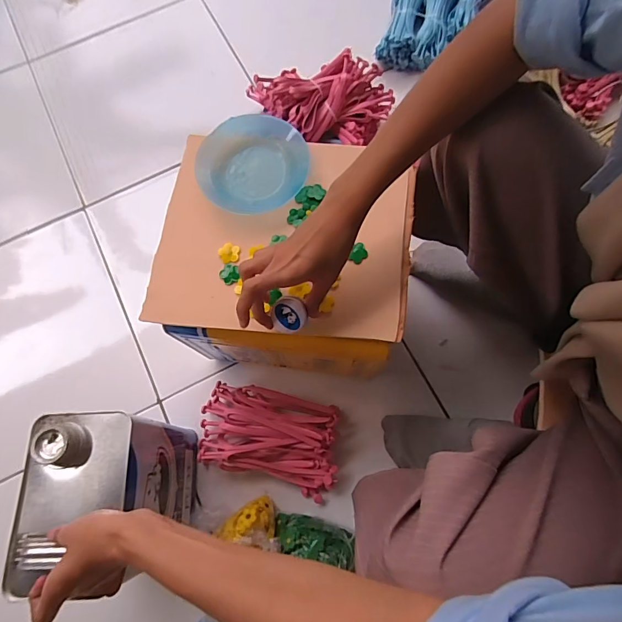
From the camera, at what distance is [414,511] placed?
353mm

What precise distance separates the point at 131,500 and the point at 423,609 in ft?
0.976

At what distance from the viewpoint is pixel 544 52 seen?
0.288m

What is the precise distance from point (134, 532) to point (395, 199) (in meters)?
0.394

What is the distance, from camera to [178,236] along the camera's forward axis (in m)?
0.475

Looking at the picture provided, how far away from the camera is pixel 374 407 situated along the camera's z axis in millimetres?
645

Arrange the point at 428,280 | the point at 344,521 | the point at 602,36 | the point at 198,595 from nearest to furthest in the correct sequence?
the point at 602,36, the point at 198,595, the point at 344,521, the point at 428,280

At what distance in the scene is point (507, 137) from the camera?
345 millimetres

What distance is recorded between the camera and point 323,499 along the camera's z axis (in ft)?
1.999

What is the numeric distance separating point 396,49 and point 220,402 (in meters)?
0.702

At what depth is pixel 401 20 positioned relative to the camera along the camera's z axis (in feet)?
2.537

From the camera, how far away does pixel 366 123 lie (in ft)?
2.390

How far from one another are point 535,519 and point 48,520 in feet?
1.430

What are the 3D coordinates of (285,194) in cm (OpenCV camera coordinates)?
(-2.9, -13.2, 46.9)

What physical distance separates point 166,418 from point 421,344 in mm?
423

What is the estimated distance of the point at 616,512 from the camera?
0.331 meters

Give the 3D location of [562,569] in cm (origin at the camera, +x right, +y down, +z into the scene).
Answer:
(17.9, 18.5, 29.4)

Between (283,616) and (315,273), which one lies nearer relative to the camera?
(283,616)

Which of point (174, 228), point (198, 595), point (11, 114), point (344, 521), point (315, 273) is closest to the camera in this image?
point (198, 595)

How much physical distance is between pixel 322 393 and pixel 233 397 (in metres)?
0.138

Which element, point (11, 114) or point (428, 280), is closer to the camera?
point (428, 280)

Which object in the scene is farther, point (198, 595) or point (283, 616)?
point (198, 595)

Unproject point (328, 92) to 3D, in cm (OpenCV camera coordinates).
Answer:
(3.0, -38.2, 72.2)
